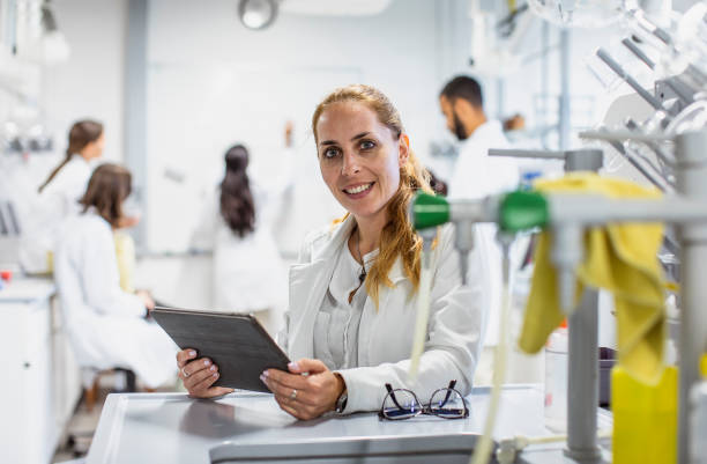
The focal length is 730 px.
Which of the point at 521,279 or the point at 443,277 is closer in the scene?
the point at 443,277

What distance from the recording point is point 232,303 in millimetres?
4176

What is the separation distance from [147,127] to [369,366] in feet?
11.2

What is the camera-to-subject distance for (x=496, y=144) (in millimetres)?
2992

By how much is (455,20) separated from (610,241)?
13.5 ft

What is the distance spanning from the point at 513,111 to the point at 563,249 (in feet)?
11.2

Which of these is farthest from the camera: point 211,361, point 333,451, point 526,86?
point 526,86

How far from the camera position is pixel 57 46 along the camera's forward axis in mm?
3387

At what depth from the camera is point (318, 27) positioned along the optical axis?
4.53 meters

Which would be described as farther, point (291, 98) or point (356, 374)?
point (291, 98)

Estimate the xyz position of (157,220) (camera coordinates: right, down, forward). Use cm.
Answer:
(-118, -7, 442)

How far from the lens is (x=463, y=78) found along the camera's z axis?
10.2 feet

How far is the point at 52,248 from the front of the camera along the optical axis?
3.35 meters

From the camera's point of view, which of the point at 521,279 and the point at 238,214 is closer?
the point at 521,279

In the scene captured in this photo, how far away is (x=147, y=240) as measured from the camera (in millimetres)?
4402

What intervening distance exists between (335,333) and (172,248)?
316 centimetres

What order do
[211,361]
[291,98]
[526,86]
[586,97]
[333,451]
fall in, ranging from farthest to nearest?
1. [291,98]
2. [526,86]
3. [586,97]
4. [211,361]
5. [333,451]

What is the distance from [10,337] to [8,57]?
1.23m

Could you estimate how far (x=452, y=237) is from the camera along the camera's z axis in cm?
134

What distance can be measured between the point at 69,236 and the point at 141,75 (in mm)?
1691

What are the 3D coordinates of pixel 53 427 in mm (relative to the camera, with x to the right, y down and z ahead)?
(-1188, 774, 2904)

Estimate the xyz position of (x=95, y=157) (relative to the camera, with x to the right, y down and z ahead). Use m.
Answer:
(-1.31, -0.37, 3.71)

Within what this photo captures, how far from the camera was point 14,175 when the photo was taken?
4141mm
